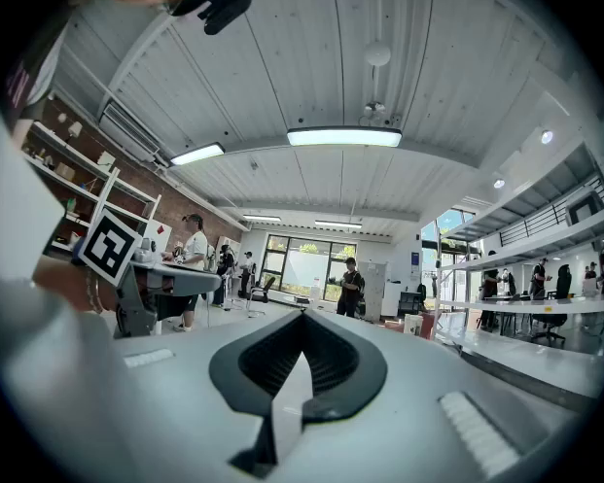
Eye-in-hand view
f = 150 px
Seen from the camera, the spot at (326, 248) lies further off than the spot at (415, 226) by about 2.00 m.
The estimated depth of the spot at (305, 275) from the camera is 4.89 m.
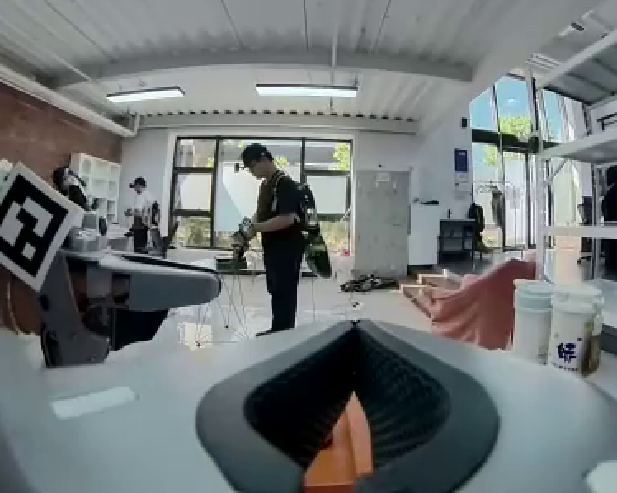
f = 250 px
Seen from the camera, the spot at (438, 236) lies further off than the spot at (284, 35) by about 1.70 m.
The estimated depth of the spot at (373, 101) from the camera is 3.18 m.
